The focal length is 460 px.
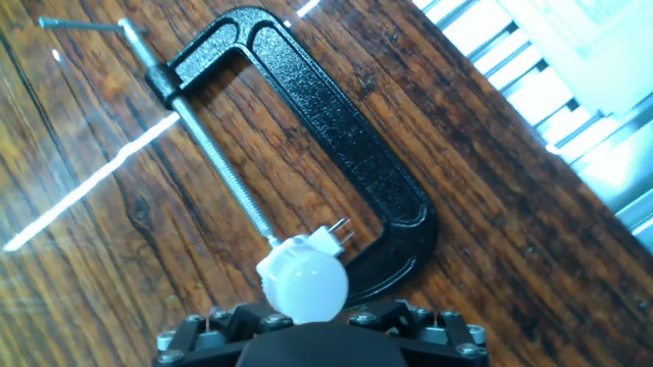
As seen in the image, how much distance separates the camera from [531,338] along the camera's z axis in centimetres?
35.2

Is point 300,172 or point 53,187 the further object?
point 53,187

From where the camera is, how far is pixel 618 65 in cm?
35.7

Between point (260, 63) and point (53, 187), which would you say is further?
point (53, 187)

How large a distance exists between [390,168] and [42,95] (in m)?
0.385

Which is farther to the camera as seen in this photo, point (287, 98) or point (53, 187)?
point (53, 187)

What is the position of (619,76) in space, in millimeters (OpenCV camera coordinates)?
(223, -79, 356)

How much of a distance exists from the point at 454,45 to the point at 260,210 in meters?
0.218

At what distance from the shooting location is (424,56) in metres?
0.397

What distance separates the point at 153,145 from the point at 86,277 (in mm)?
147

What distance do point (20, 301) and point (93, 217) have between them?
0.390ft

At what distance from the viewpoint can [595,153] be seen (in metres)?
0.356

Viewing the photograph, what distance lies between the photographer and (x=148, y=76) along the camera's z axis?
43.3 centimetres

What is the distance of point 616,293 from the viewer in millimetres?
341

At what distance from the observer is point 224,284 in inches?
16.55

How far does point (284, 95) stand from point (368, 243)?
149 mm

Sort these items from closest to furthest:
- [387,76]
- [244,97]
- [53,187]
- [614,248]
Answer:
[614,248] < [387,76] < [244,97] < [53,187]

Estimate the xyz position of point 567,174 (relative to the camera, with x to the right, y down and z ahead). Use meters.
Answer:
(0.184, -0.003, 0.359)

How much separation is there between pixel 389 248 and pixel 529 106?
160 millimetres

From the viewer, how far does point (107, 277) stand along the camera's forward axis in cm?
45.2

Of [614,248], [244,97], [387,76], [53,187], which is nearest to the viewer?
[614,248]

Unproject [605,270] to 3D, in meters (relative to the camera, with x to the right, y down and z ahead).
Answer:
(0.205, 0.068, 0.345)

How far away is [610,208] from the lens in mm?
349
